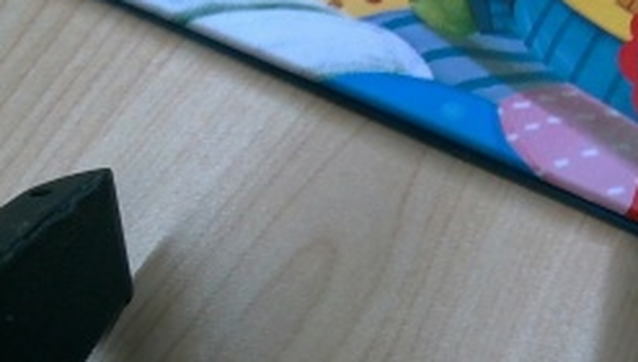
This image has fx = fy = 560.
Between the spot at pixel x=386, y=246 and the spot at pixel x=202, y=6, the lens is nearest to the spot at pixel x=386, y=246.
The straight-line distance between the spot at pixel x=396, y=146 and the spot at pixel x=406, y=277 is 1.0 inches.
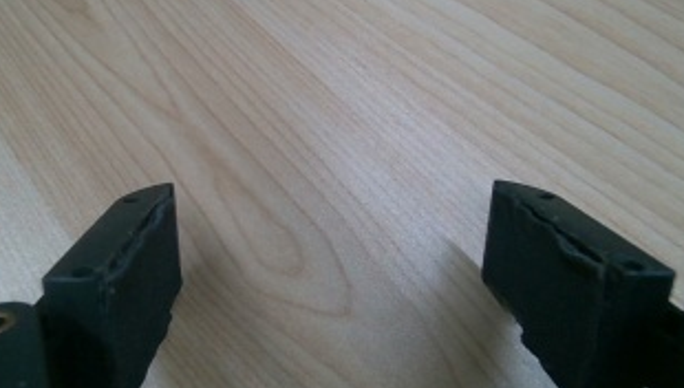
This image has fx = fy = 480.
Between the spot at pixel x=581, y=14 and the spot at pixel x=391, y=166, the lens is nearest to the spot at pixel x=391, y=166.
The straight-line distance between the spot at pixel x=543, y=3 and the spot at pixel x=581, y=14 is 0.5 inches.
